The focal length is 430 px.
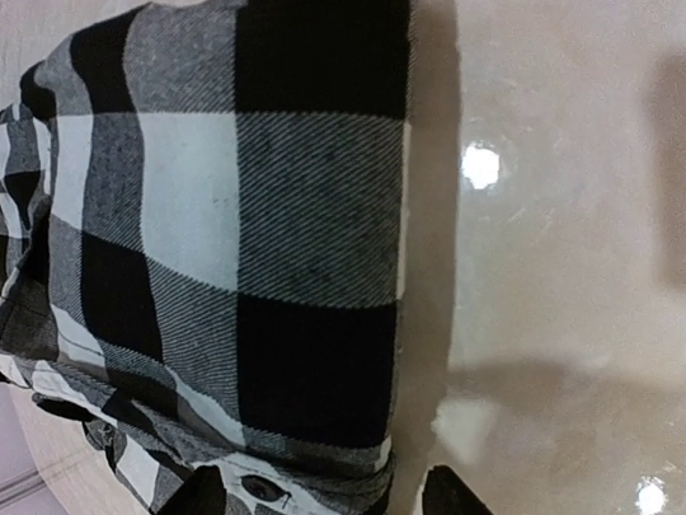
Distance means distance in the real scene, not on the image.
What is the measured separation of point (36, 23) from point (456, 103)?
30.8 cm

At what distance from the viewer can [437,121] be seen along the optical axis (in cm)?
10.8

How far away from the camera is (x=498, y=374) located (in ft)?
0.373

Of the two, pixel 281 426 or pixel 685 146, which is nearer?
pixel 685 146

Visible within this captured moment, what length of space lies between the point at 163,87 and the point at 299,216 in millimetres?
47

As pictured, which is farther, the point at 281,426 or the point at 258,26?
the point at 281,426

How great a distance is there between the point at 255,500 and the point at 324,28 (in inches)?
5.24

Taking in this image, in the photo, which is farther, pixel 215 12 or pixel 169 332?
pixel 169 332

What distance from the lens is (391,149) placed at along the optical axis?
8.5 centimetres

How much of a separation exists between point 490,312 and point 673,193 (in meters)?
0.057

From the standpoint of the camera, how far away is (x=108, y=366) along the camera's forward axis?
0.475ft

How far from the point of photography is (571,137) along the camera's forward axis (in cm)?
9.1

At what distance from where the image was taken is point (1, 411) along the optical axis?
0.525 meters

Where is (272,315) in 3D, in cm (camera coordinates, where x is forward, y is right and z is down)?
(9.7, -1.6, 1.3)

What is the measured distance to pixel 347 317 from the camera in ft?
0.303

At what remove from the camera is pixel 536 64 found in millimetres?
91

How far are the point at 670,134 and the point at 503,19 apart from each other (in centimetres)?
4.9

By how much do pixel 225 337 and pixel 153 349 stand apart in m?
0.041

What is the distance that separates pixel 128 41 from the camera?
9.4 centimetres

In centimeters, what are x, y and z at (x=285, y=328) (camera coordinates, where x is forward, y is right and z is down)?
(9.6, -1.3, 1.6)

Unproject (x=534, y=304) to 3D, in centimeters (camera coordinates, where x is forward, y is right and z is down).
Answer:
(10.5, 5.0, 1.2)
